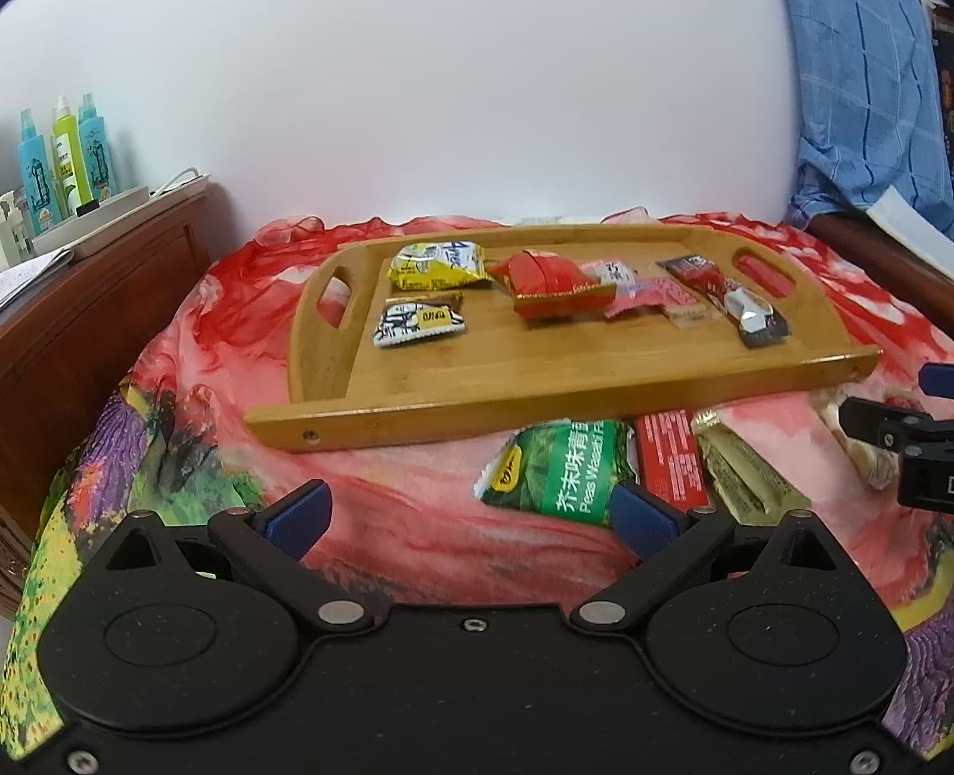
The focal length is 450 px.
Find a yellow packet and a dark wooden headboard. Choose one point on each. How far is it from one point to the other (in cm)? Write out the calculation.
Yellow packet: at (422, 264), depth: about 32.7 cm
Dark wooden headboard: at (120, 305), depth: about 34.3 cm
Gap in the image plane: about 32.0 cm
Depth gap = 34.3 - 32.7 = 1.6 cm
Total distance = sqrt(gap in the image plane^2 + depth gap^2) = sqrt(32.0^2 + 1.6^2) = 32.0 cm
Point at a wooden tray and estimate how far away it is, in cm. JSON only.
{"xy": [498, 356], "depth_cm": 25.4}
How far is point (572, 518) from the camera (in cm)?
16.6
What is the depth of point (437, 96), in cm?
52.5
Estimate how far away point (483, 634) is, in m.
0.057
